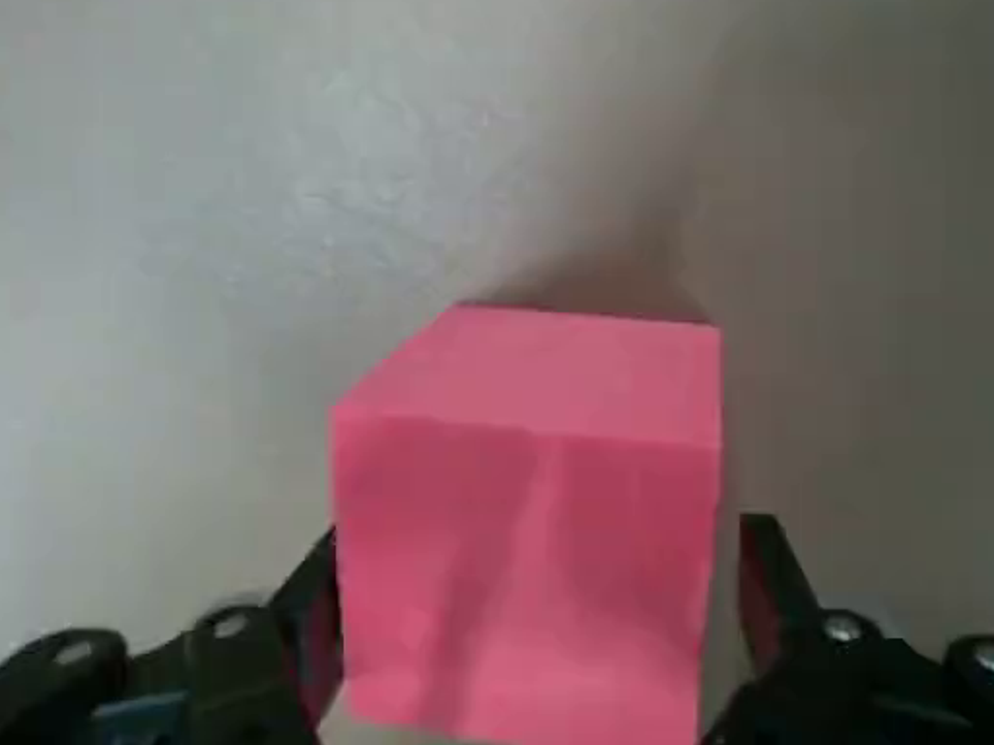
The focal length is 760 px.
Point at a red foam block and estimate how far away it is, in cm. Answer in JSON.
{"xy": [529, 454], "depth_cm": 10.4}
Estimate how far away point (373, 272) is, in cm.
17.2
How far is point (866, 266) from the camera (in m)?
0.155
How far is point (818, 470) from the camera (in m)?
0.168
